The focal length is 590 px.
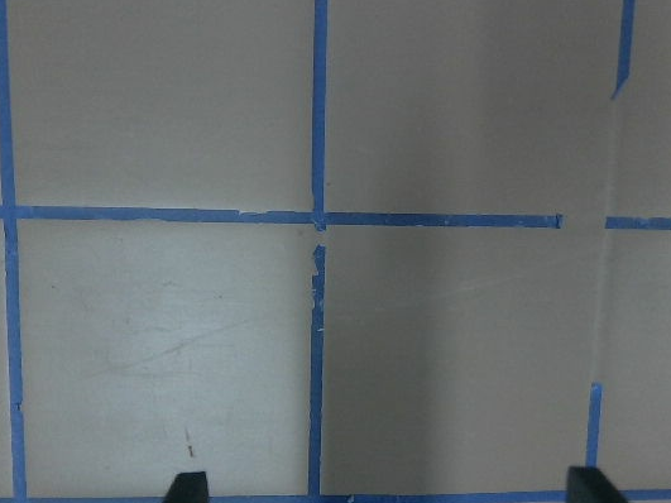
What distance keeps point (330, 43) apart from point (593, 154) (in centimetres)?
22.8

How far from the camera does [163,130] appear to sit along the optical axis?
454 mm

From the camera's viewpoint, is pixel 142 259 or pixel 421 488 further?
pixel 421 488

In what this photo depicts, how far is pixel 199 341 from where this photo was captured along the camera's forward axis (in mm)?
470

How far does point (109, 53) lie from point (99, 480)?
339mm

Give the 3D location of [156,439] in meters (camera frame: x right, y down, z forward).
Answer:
(-0.147, 0.154, 0.475)

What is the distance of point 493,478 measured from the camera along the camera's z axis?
49.4cm

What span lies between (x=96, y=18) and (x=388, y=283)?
30.0cm

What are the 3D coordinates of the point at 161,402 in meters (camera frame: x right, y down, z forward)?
(-0.142, 0.123, 0.473)

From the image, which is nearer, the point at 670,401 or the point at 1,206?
the point at 1,206

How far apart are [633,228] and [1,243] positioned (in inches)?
19.84

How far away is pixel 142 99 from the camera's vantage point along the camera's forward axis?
0.45m

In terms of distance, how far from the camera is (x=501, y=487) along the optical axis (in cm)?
49.5

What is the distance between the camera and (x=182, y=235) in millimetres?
462

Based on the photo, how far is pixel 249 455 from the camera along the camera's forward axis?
1.578 feet

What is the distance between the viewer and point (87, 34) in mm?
444

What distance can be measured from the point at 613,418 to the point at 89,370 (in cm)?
43.9

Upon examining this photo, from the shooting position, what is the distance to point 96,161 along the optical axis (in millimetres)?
453

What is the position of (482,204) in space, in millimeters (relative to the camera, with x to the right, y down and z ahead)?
(118, -38, 473)

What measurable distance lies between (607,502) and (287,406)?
0.38 metres
